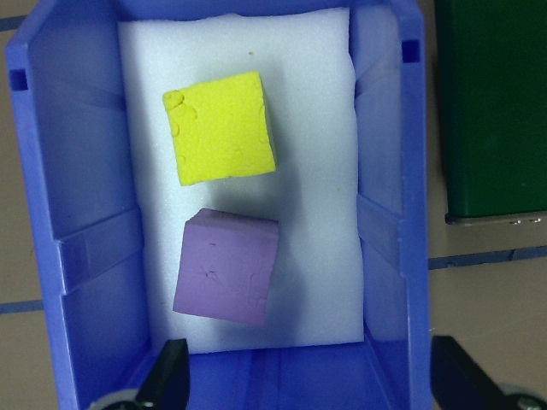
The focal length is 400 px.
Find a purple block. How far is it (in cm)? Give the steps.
Location: (226, 265)
Edge pixels: (217, 318), (235, 215)
Apparent size = √((235 - 217)² + (318 - 215)²) = 105 px
Real size ≈ 7.0 cm
Distance from the camera = focal length × real size / apparent size = 400 × 7.0 / 105 = 26.7 cm
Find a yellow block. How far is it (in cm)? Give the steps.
Location: (221, 128)
Edge pixels: (210, 81), (230, 177)
Apparent size = √((230 - 210)² + (177 - 81)²) = 98 px
Real size ≈ 5.5 cm
Distance from the camera = focal length × real size / apparent size = 400 × 5.5 / 98 = 22.4 cm
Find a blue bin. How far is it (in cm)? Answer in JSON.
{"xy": [85, 214], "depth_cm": 23.0}
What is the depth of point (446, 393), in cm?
12.7
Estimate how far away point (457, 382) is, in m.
0.119
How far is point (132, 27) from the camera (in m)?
0.277
